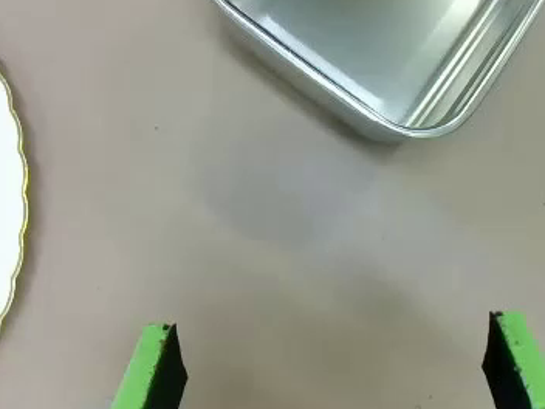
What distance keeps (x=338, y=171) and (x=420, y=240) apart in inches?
2.01

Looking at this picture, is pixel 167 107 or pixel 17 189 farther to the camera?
pixel 167 107

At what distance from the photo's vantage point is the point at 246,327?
0.249m

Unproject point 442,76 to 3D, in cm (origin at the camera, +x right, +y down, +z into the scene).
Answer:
(8.4, -6.3, 26.3)

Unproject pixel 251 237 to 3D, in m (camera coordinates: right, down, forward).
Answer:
(-0.009, 0.015, 0.252)

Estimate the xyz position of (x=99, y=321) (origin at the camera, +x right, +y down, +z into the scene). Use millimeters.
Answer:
(-79, 54, 245)

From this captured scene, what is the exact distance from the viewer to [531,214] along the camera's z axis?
26.2 centimetres

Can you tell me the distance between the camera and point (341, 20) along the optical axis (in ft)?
0.860

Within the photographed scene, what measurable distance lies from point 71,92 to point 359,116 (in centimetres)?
13.6

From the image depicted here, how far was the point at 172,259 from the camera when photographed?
0.818 ft

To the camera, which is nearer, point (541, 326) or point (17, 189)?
point (17, 189)

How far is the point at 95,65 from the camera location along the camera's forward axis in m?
0.254

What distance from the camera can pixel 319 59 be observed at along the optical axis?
0.854 feet

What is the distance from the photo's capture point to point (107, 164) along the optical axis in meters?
0.251

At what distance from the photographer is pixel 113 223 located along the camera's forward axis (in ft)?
0.816

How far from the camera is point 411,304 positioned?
254 millimetres

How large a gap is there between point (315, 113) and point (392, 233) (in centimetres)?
6.6

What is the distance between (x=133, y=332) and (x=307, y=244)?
0.089 meters

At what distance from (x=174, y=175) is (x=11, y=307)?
0.100 meters
